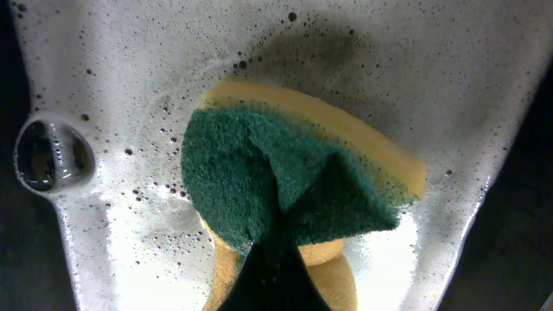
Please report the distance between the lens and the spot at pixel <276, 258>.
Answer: 3.1 inches
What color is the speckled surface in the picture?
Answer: Whitish grey
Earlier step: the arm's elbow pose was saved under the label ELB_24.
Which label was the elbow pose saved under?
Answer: ELB_24
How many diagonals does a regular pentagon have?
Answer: A regular pentagon has five diagonals.
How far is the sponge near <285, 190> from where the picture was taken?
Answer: 3.4 inches
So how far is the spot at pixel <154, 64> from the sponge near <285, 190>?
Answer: 2.4 inches
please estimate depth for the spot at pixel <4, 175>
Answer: 3.7 inches
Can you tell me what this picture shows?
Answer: A soft, folded green and yellowish-tan object that looks like a sponge rests on a pale, speckled surface, with dark gripper tips at the bottom edge.
